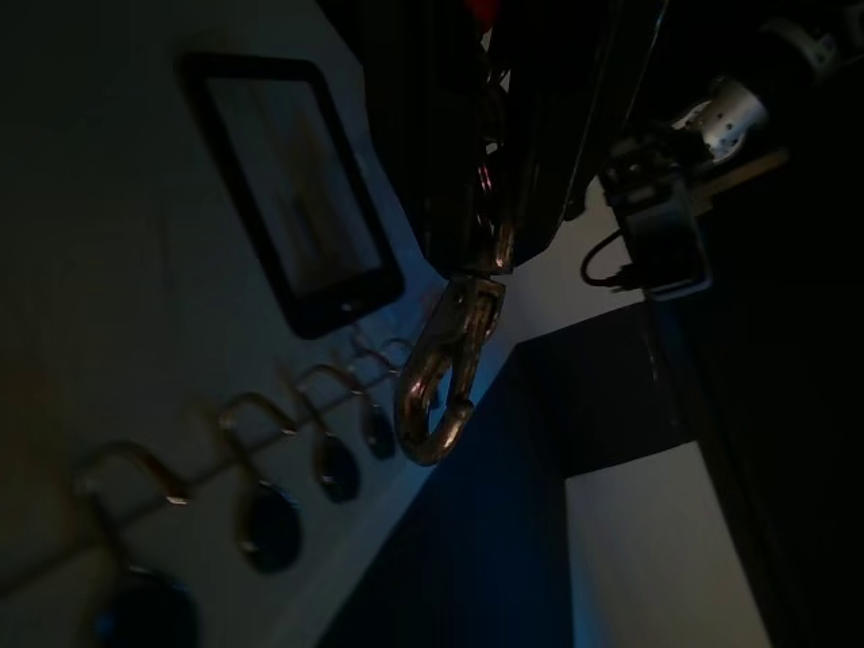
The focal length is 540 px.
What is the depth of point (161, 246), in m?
0.14
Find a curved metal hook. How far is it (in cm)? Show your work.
Pixel: (463, 320)
Edges: (417, 462), (468, 277)
Size in the image = √((468 − 417)² + (462 − 277)²) = 192 px
True size ≈ 3.4 cm
Depth = focal length × true size / size in the image = 540 × 3.4 / 192 = 9.6 cm
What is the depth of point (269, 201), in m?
0.20
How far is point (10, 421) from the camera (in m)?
0.09
